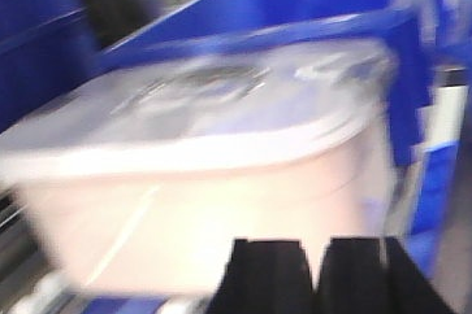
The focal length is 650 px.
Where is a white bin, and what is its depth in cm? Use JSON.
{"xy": [160, 164], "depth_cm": 42.9}
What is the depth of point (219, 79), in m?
0.548
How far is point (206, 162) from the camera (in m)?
0.415
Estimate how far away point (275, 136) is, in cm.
40.2
